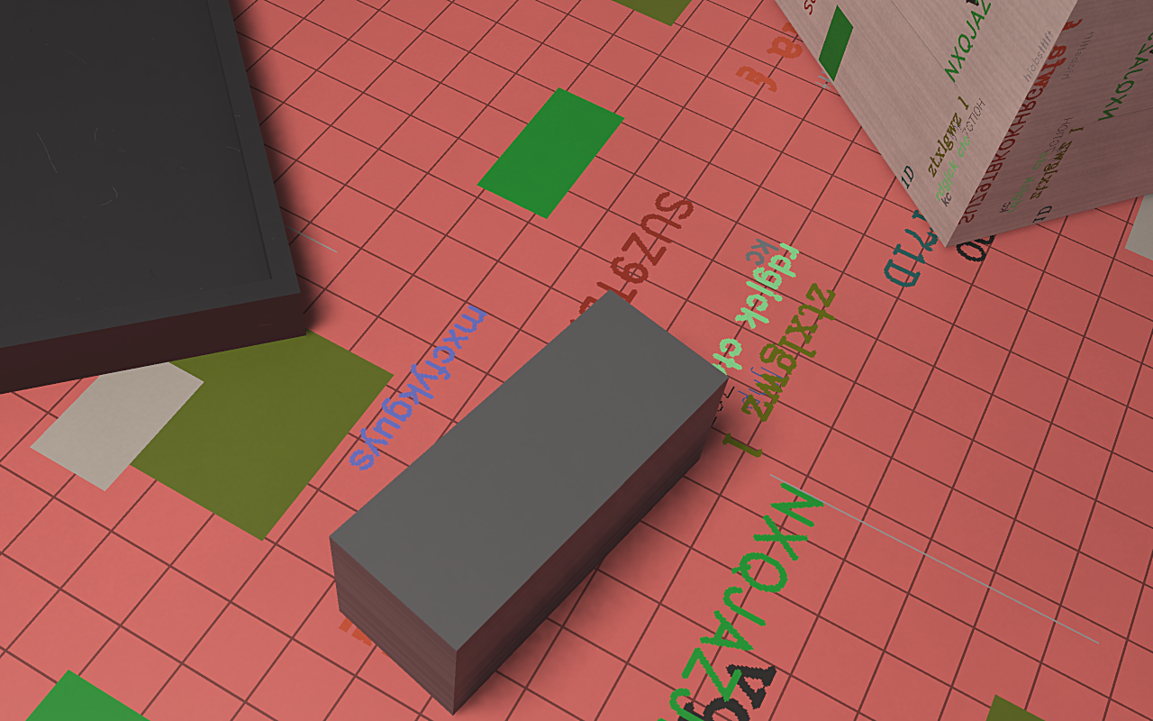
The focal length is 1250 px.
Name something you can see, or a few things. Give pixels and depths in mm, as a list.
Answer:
- block [524, 497]: 183 mm

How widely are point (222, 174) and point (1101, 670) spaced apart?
18.2 centimetres

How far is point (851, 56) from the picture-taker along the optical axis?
0.27 m

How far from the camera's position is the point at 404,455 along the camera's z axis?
215 mm

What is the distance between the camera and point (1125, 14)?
0.691 feet

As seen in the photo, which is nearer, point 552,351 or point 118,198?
point 552,351

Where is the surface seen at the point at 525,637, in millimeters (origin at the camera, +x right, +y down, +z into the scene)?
(-8, 44, 197)

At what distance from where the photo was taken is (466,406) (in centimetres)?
22.2

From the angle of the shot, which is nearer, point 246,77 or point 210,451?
point 210,451

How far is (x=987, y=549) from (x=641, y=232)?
89mm

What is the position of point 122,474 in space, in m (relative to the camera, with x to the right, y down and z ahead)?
(-0.076, 0.019, 0.207)

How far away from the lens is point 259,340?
0.22 m

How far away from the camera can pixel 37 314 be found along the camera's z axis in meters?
0.22

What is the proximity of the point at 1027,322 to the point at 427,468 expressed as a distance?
5.09 inches

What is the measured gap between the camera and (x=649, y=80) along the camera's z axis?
274 mm

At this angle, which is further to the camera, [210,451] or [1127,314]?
[1127,314]

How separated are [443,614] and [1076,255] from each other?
15.9 centimetres

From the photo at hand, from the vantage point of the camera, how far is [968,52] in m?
0.23
